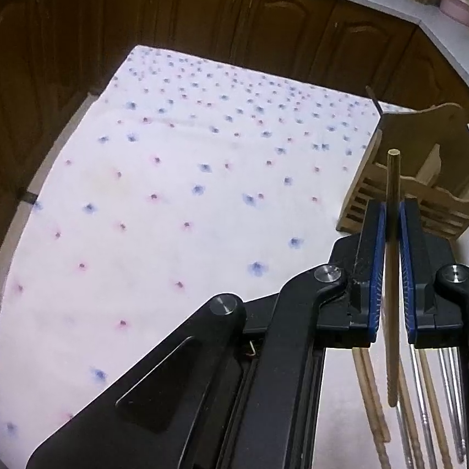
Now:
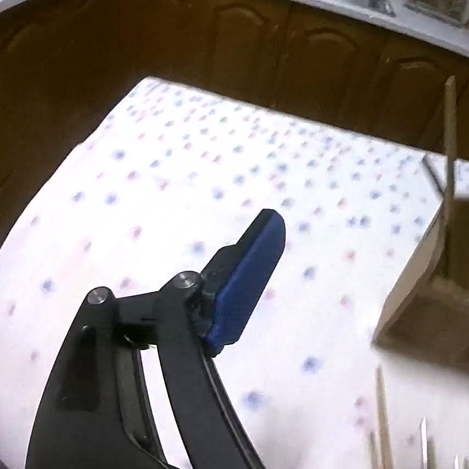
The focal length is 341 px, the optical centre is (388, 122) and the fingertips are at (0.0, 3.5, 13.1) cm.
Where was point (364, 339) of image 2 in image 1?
[331, 225]
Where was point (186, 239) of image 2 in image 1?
[196, 162]
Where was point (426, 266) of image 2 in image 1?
[369, 156]
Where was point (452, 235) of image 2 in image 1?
[388, 136]
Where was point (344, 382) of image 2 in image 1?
[320, 252]
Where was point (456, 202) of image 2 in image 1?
[390, 115]
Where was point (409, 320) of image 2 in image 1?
[361, 206]
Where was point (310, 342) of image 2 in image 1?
[293, 227]
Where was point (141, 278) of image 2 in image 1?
[166, 192]
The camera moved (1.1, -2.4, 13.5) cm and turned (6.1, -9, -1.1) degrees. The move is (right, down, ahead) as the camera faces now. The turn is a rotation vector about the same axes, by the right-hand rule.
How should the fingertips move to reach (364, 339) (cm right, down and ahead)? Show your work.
In image 1: (331, 225)
Lens distortion: too large to triangulate
Depth: about 25.8 cm
Right of the camera: about -2.1 cm
Down from the camera: about 19.3 cm
Offset = (right, down, depth) - fingertips = (-2.1, 19.3, 25.8) - (0.0, 3.5, 13.1) = (-2.1, 15.8, 12.7) cm
Would closing now pinch that exact spot? no
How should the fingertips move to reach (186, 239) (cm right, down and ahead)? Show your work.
In image 1: (196, 162)
Lens distortion: too large to triangulate
Depth: about 27.1 cm
Right of the camera: about -19.3 cm
Down from the camera: about 11.2 cm
Offset = (right, down, depth) - fingertips = (-19.3, 11.2, 27.1) - (0.0, 3.5, 13.1) = (-19.3, 7.7, 14.0) cm
Would closing now pinch that exact spot? no
